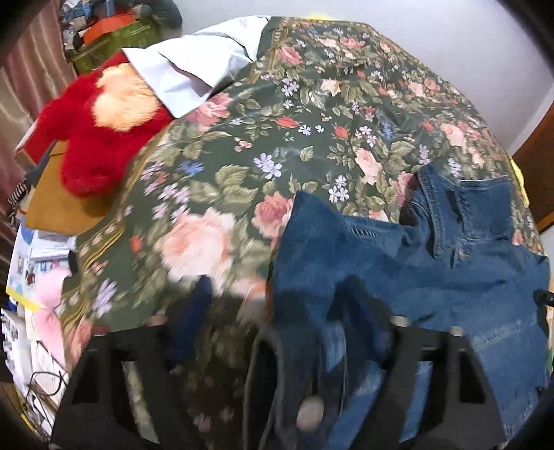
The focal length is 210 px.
I want to know how far the surface at (x=193, y=194) is from the camera. A rough figure will do.
roughly 16 cm
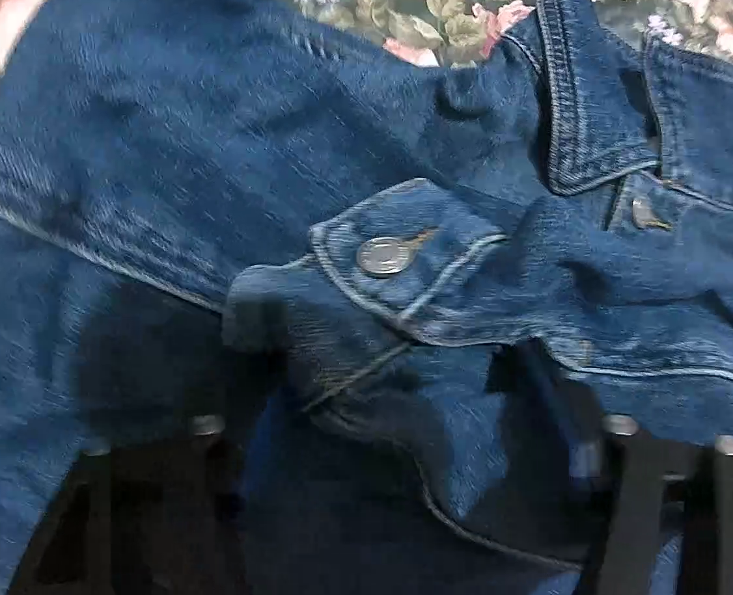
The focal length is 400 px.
I want to know how far the surface at (x=318, y=266) is from the camera. A rough figure will do.
roughly 12 cm
